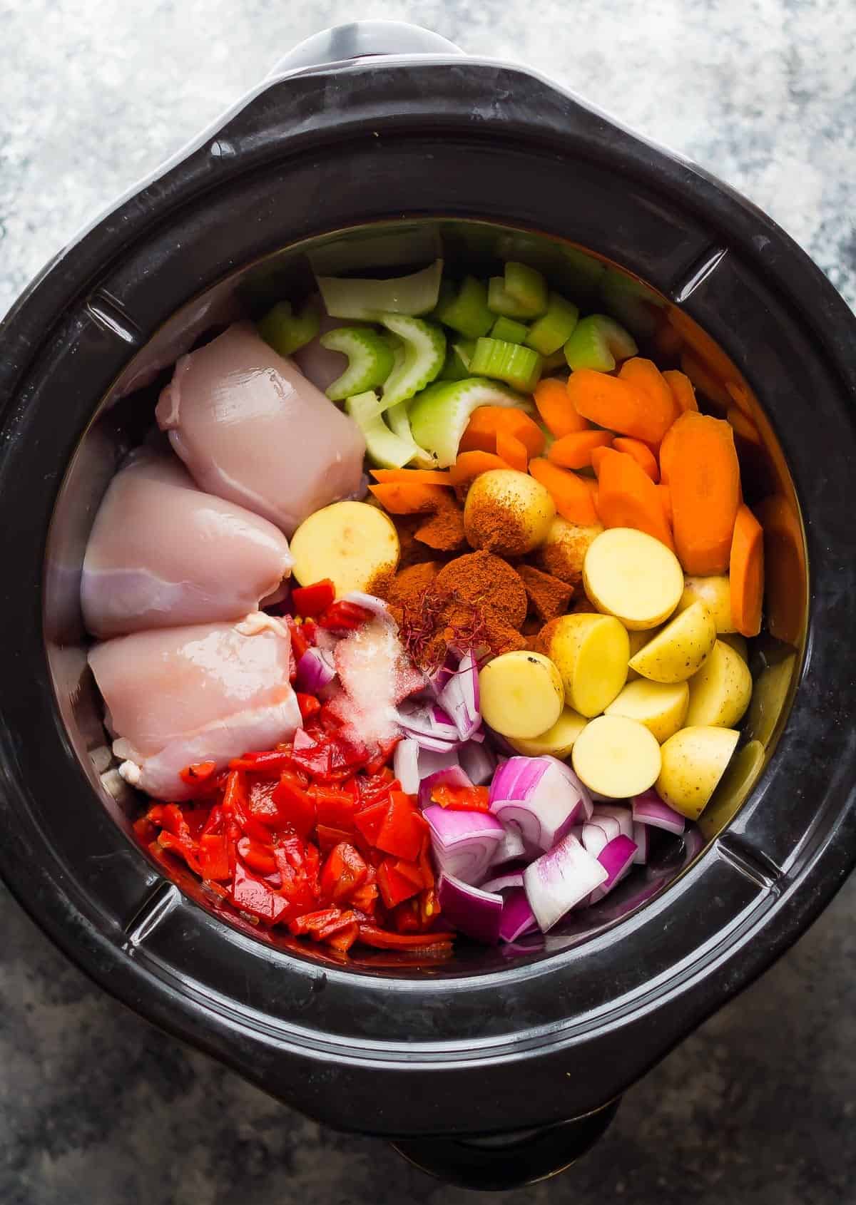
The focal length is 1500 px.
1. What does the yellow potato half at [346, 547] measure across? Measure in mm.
approximately 34 mm
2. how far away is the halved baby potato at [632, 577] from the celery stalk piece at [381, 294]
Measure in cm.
approximately 14.1 cm
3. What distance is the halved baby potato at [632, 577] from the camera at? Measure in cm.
approximately 55.3 cm
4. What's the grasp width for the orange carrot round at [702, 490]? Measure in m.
approximately 0.025 m
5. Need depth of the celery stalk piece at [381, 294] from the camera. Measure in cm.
approximately 55.7 cm
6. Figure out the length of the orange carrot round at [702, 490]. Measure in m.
approximately 0.058 m
